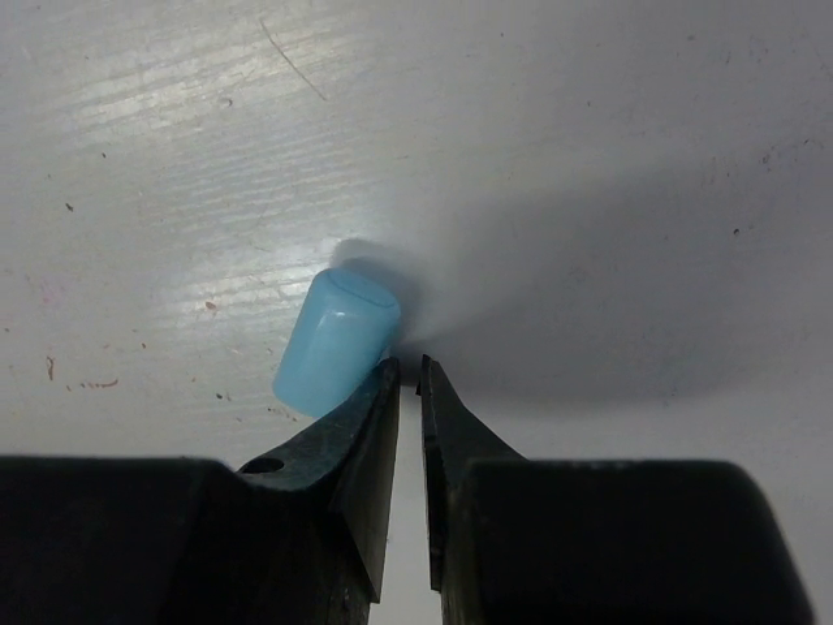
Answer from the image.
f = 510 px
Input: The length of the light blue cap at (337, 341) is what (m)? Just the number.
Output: 0.040
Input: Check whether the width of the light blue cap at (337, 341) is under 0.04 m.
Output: Yes.
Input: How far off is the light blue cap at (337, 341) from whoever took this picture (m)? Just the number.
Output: 0.129
